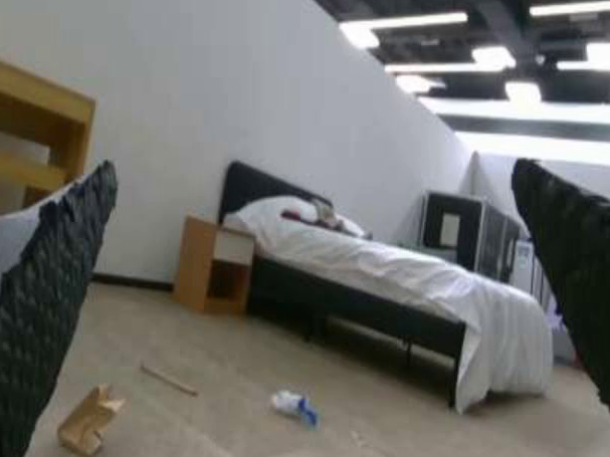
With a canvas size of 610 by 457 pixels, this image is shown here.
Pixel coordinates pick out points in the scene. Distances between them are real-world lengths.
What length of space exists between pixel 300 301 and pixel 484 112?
20.942 feet

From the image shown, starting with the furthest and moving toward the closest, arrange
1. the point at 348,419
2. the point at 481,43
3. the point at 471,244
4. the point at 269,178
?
the point at 481,43
the point at 471,244
the point at 269,178
the point at 348,419

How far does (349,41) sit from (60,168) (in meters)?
2.992

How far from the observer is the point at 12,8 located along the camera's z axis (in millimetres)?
2397

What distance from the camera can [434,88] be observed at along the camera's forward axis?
29.029 feet

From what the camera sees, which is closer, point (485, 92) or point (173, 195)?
point (173, 195)

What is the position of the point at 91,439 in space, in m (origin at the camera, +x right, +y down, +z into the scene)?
(-0.474, 0.351, 1.086)

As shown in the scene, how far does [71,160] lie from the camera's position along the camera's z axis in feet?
7.751

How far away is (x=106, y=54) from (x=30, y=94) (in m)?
0.738

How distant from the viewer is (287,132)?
4.122 meters

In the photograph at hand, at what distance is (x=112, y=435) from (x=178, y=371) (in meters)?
0.608

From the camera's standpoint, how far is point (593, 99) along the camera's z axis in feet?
25.681

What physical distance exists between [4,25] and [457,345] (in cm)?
260.7

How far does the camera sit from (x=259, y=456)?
4.451 feet

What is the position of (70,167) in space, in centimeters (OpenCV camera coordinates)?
(-116.7, -23.1, 236.2)

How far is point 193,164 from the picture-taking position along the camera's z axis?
134.11 inches

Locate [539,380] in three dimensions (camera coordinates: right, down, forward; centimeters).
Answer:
(155.8, 75.1, 340.3)

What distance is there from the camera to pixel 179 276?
312.8cm

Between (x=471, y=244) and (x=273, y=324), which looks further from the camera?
(x=471, y=244)

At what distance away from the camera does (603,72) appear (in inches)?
293.90

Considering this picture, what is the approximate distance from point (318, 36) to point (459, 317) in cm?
250.6

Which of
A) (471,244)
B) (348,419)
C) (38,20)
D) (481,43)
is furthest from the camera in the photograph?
(481,43)

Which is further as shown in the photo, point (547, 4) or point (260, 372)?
point (547, 4)
